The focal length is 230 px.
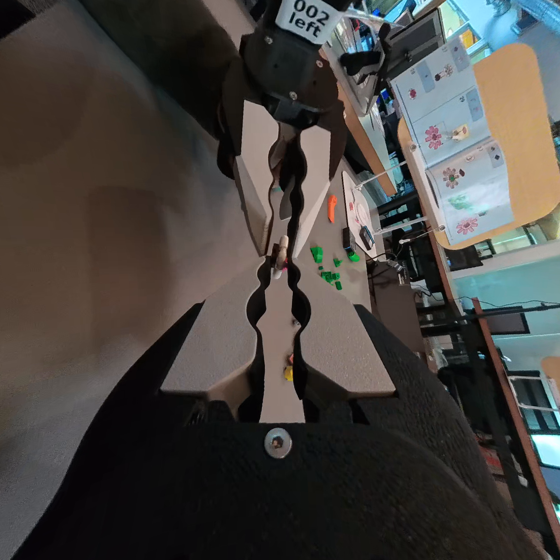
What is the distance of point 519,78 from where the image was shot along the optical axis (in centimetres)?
43.4

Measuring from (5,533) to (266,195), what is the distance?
0.204 m

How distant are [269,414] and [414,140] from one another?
0.587 metres

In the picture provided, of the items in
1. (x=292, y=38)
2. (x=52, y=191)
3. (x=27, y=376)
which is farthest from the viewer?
(x=292, y=38)

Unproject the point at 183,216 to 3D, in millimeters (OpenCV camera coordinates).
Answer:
(-89, -59, 216)

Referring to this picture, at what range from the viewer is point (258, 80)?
15.4cm

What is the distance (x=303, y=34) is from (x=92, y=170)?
0.179 meters

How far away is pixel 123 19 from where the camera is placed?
0.194 meters

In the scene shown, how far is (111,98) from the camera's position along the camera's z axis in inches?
7.60

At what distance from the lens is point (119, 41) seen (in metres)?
0.209

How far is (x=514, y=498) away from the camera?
1.075 meters

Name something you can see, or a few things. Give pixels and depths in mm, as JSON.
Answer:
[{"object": "open instruction booklet", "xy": [455, 145], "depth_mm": 488}]

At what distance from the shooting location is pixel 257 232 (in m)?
0.150

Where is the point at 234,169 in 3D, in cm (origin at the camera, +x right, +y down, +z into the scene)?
(-3.0, -7.3, 15.4)

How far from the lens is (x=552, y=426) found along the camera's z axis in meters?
1.720

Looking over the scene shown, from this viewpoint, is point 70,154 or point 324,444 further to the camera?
point 70,154

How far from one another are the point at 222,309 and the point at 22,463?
126mm

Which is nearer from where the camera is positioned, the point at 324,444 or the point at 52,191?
the point at 324,444
